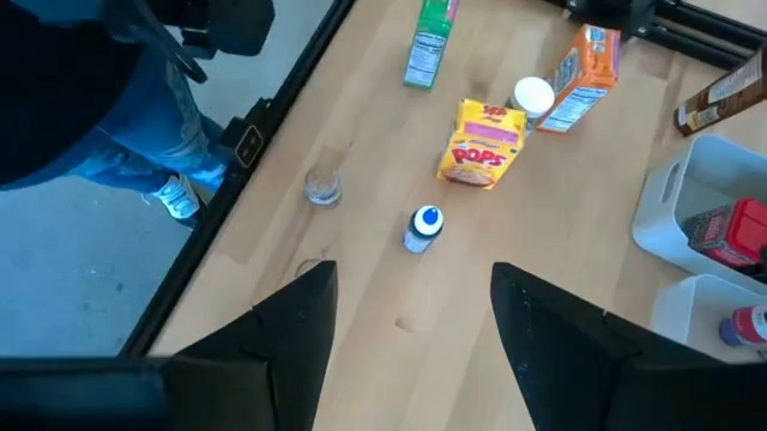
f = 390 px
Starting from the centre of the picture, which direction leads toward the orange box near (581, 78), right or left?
Right.
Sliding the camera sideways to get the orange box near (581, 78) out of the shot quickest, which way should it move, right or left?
Left.
